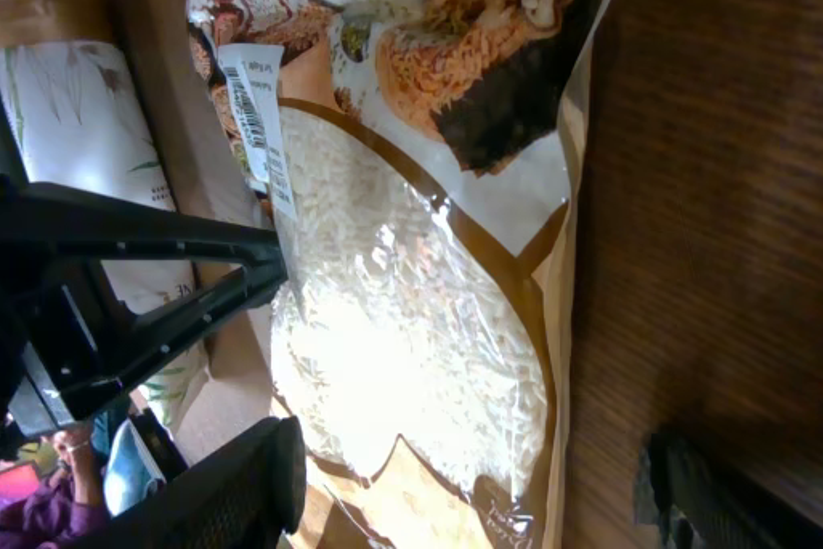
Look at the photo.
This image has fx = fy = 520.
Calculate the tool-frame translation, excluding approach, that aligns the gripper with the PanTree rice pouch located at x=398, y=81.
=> 0.011 m left / 0.062 m up.
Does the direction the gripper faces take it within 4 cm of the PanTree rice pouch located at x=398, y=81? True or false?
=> False.
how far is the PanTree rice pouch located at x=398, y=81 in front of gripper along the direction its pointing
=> Around 0.015 m.
